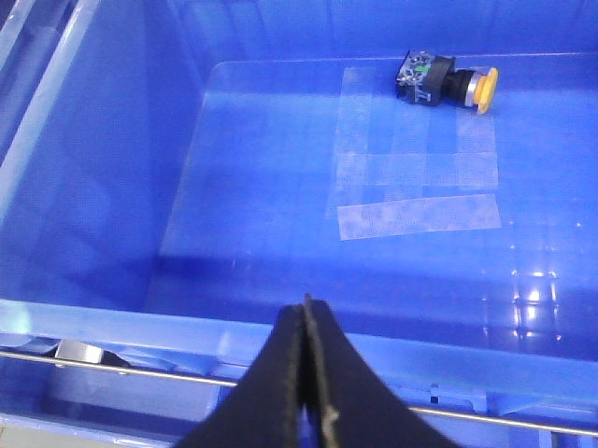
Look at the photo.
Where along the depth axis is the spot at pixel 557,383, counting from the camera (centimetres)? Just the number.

16.4

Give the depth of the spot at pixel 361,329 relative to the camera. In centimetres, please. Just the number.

34.7

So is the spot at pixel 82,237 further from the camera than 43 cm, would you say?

no

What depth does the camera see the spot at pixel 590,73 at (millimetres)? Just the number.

402

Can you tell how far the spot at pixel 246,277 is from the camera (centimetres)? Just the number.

38.1

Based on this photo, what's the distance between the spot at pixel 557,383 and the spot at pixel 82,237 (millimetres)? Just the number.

272

